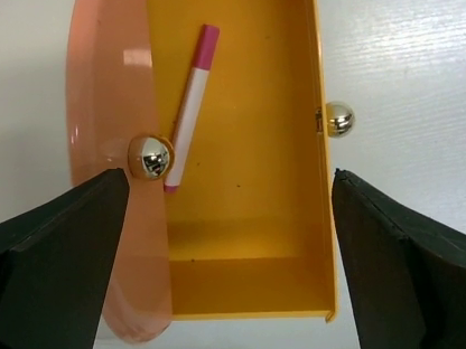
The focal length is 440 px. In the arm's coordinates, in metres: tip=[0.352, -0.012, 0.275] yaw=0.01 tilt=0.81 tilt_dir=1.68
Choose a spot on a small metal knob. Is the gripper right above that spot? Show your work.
Small metal knob: at (338, 113)
Where the gripper would land: (259, 136)
Offset right in the image ≈ 0.050 m
Offset up in the image ≈ 0.017 m
Image right, in the arm's axes = (cos(yaw), sin(yaw)) = (cos(0.01), sin(0.01)) = (1.000, 0.010)
Image up, in the arm's axes = (-sin(yaw), cos(yaw)) = (-0.010, 1.000)
Move = offset right × image right + offset up × image up = 0.050 × (1.000, 0.010) + 0.017 × (-0.010, 1.000) = (0.050, 0.018) m
New position = tip + move = (0.352, -0.012) + (0.050, 0.018) = (0.402, 0.006) m
Length of the move = √(0.050² + 0.018²) = 0.053 m
Lined up (within 0.02 m)? 0.053 ≥ 0.02, so no
